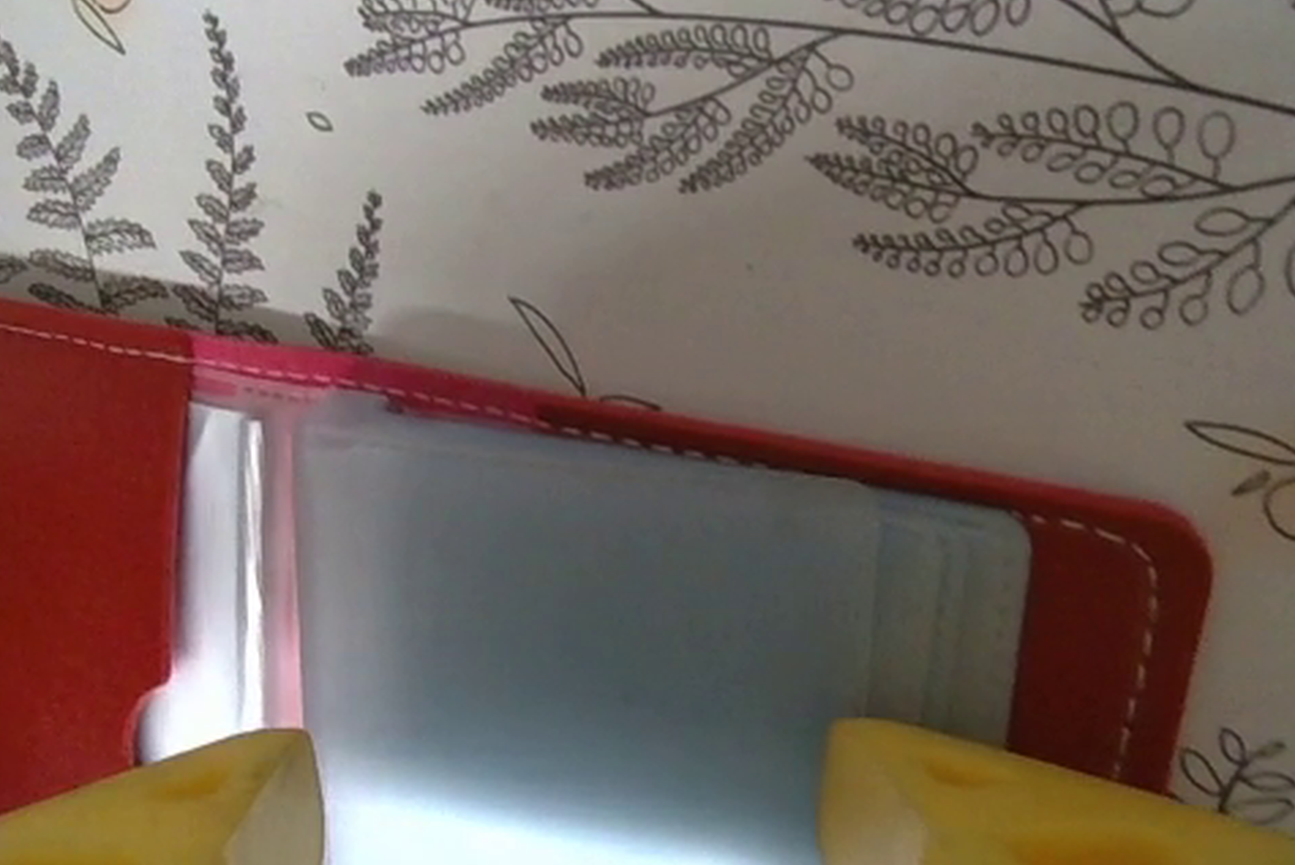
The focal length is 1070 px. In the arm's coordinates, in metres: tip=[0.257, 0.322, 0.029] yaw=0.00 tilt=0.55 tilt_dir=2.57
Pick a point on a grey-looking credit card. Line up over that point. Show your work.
Grey-looking credit card: pixel (582, 642)
Where the gripper would land: (605, 740)
Offset right in the picture ~ -0.002 m
Offset up in the picture ~ 0.009 m
Picture right, in the arm's axes = (cos(yaw), sin(yaw)) = (cos(0.00), sin(0.00)) = (1.000, 0.000)
Picture up, in the arm's axes = (-sin(yaw), cos(yaw)) = (0.000, 1.000)
Move = offset right * picture right + offset up * picture up = -0.002 * (1.000, 0.000) + 0.009 * (0.000, 1.000) = (-0.002, 0.009) m
New position = tip + move = (0.257, 0.322) + (-0.002, 0.009) = (0.255, 0.331) m
Distance to move = sqrt((-0.002)**2 + 0.009**2) = 0.009 m
Lined up already (within 0.02 m)? 0.009 < 0.02, so yes
